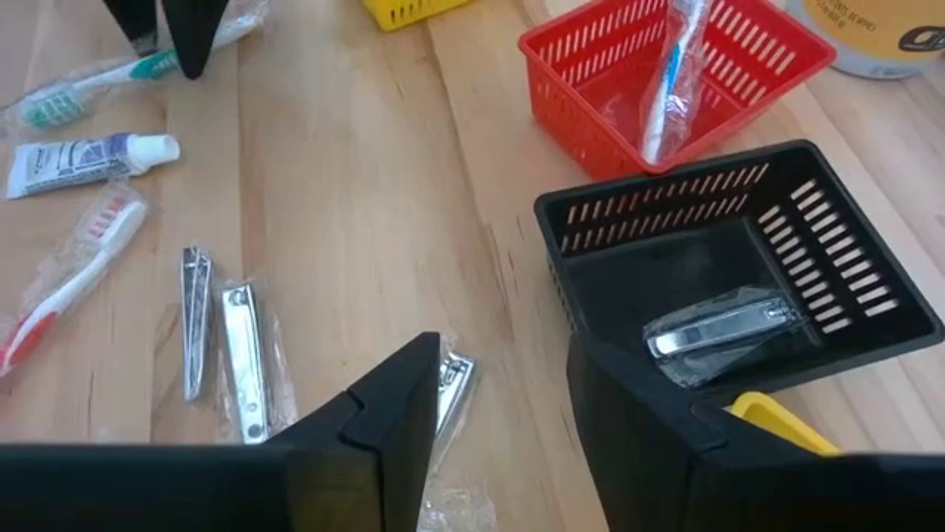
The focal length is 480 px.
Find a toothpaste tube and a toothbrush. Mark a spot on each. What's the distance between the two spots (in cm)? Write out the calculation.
Toothpaste tube: at (53, 164), depth ≈ 28.1 cm
Toothbrush: at (110, 228), depth ≈ 26.3 cm
Gap in the image plane ≈ 6.1 cm
Depth gap = 28.1 − 26.3 = 1.8 cm
Total distance = √(gap in the image plane² + depth gap²) = √(6.1² + 1.8²) = 6.4 cm
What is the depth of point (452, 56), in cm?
34.0
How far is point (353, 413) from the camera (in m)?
0.068
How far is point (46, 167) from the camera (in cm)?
28.1
